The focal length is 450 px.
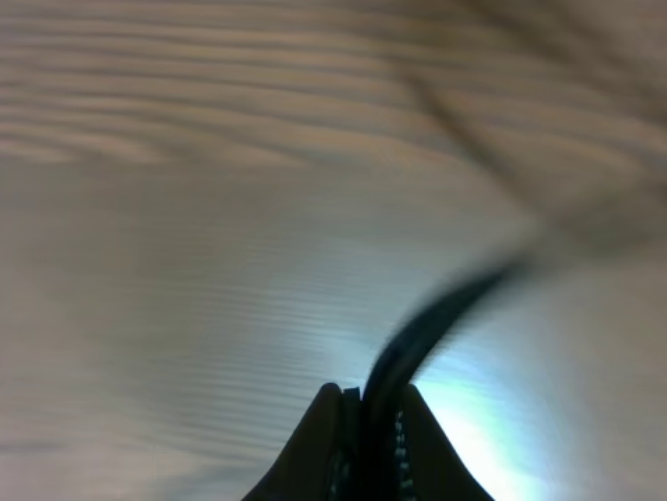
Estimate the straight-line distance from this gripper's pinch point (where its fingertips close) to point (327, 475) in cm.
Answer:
3.2

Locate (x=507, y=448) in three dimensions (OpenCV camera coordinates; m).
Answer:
(0.100, 0.114, 0.250)

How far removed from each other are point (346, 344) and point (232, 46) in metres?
0.177

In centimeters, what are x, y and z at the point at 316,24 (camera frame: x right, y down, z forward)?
(-0.9, -11.9, 23.9)

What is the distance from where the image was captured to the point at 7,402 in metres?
0.319

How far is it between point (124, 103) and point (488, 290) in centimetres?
23.1

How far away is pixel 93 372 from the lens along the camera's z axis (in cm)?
30.1

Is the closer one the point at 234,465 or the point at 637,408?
the point at 637,408

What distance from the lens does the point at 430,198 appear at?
23.9 cm

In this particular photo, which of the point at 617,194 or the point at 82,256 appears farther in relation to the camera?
the point at 82,256

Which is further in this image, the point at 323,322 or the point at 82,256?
the point at 82,256

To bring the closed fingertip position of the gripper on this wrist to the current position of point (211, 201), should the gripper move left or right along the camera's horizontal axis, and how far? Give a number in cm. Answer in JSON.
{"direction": "left", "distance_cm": 7.6}

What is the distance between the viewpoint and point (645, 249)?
21.9 centimetres

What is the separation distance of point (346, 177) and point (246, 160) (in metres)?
0.058

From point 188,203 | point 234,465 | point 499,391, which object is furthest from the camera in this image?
point 234,465

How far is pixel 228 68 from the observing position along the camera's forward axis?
252 mm

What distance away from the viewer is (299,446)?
0.223 feet

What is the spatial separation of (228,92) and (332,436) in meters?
0.224

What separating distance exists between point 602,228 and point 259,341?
201 millimetres

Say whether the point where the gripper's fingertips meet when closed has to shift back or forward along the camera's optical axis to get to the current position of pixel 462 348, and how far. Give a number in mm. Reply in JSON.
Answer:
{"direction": "forward", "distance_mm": 152}

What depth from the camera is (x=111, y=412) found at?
0.303 metres

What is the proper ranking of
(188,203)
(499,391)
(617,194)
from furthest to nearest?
(188,203) > (499,391) > (617,194)

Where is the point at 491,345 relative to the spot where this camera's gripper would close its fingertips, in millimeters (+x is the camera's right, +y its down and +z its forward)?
(80, 19, 148)

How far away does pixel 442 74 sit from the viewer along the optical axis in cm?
22.8

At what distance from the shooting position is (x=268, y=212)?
260 mm

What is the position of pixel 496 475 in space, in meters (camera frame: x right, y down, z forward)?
(0.095, 0.130, 0.253)

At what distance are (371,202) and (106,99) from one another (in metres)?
0.165
